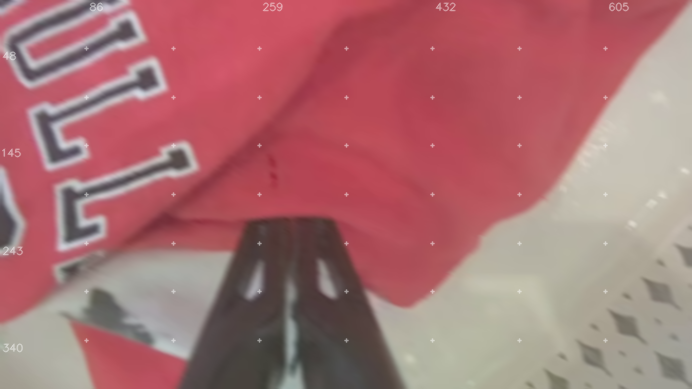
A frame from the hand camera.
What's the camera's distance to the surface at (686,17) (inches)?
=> Approx. 5.9 inches
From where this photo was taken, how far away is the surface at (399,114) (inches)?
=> Approx. 4.9 inches
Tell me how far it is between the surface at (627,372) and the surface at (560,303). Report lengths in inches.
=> Approx. 1.0 inches
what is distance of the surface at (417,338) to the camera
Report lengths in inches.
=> Approx. 7.0 inches
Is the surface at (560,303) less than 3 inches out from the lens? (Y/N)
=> N
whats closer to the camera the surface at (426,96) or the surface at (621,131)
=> The surface at (426,96)
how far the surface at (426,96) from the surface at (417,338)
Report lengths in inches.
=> Approx. 3.3 inches
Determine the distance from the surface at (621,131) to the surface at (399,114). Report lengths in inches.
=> Approx. 2.9 inches
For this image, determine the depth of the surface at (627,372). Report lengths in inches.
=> Approx. 6.4 inches
